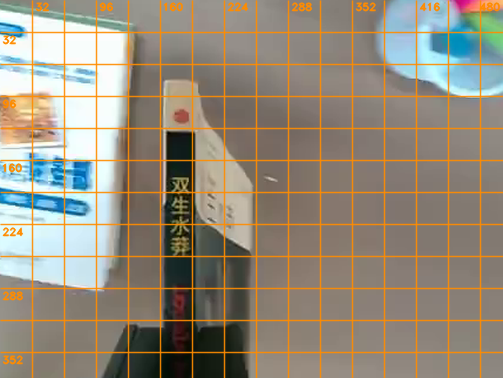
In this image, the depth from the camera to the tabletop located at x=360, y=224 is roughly 18.9 in.
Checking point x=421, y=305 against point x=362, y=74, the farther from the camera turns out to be point x=421, y=305.
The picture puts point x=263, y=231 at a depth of 18.6 in.
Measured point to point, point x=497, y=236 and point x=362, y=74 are 9.1 in apart.
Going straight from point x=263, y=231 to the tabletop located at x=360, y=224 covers 4.0 in.
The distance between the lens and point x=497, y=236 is 19.6 in.
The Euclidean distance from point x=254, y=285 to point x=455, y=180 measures 9.1 in.
